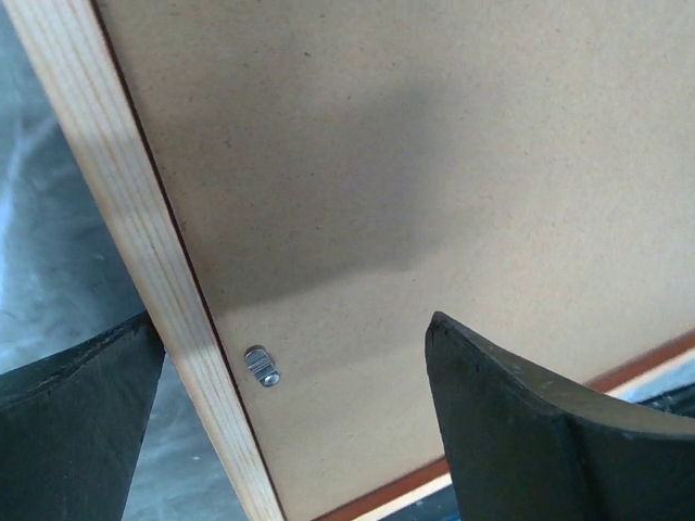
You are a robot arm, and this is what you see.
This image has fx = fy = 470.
Of the backing panel at (463,141) and pixel (76,492), the more distant from the viewpoint is the backing panel at (463,141).
Of the small metal clip at (262,366) and pixel (85,457), the more distant from the viewpoint is the small metal clip at (262,366).
Of pixel (555,36) and pixel (662,402), the more distant from the viewpoint is pixel (662,402).
Of pixel (447,301) and pixel (542,429), the more distant from the viewpoint is pixel (447,301).
Pixel (501,90) sits 15.5 cm from the camera.
distance from the small metal clip at (262,366) to pixel (85,457) is roughly 8.1 cm
